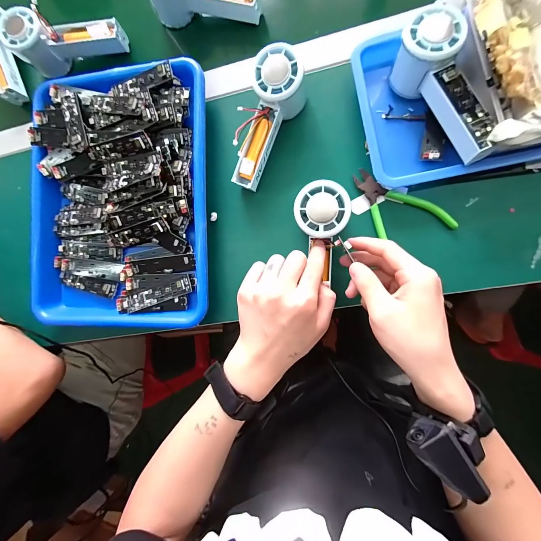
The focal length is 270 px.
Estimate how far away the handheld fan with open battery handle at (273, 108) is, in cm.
31.8
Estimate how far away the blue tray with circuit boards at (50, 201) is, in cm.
34.7
